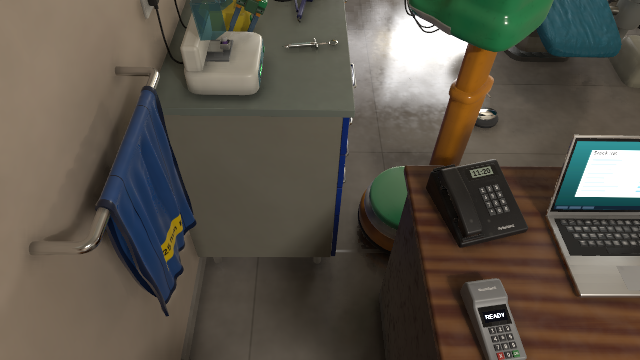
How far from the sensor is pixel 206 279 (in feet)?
6.028

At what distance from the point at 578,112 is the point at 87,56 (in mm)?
2618

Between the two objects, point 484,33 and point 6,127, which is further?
point 484,33

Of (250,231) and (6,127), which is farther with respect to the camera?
(250,231)

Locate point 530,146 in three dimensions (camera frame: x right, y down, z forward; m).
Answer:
(1.133, -0.180, 2.407)

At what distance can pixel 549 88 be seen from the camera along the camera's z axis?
2.747m

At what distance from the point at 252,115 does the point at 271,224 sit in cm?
52.1

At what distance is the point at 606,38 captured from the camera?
247.2cm

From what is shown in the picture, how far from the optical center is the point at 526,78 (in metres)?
2.808

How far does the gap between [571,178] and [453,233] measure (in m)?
0.313

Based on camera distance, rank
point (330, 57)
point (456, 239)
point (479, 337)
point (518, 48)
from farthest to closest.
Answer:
point (518, 48) → point (330, 57) → point (456, 239) → point (479, 337)

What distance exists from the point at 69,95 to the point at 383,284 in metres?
1.258

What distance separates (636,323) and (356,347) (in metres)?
0.945

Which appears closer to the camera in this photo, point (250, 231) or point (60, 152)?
point (60, 152)

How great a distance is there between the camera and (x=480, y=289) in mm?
956

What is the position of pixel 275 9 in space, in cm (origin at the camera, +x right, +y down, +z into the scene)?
(-15.4, -59.1, 155.0)

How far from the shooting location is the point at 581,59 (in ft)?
9.723

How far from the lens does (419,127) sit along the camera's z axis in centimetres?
248.1

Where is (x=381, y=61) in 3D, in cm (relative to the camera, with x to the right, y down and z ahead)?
(39.7, -76.4, 288.4)

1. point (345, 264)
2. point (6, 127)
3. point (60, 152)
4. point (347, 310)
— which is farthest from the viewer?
point (345, 264)

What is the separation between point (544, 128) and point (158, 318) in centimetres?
221.4

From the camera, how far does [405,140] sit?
241.0 cm

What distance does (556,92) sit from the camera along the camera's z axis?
2.723 meters
